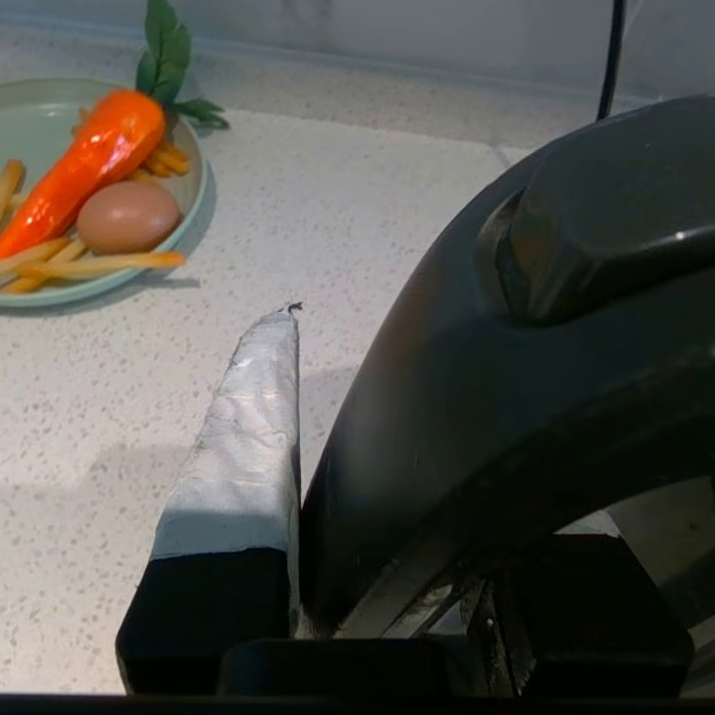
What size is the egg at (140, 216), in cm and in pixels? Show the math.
Real size ≈ 5.7 cm
Edges: (76, 219), (178, 215)
Apparent size = √((178 − 76)² + (219 − 215)²) = 102 px
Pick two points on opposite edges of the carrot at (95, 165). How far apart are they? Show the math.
Real size ≈ 11.8 cm
Edges: (34, 246), (148, 96)
Apparent size = √((148 − 34)² + (246 − 96)²) = 188 px
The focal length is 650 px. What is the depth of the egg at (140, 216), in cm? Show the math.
Depth = focal length × real size ÷ apparent size = 650 × 5.7 ÷ 102 = 36.3 cm
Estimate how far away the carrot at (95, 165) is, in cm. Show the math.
Depth = focal length × real size ÷ apparent size = 650 × 11.8 ÷ 188 = 40.8 cm
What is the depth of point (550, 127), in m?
0.482
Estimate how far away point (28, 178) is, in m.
0.418
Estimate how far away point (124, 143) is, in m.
0.392
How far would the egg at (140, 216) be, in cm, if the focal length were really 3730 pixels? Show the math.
Depth = focal length × real size ÷ apparent size = 3730 × 5.7 ÷ 102 = 208.4 cm
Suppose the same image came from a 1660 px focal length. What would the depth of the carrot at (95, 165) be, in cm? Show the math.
Depth = focal length × real size ÷ apparent size = 1660 × 11.8 ÷ 188 = 104.2 cm
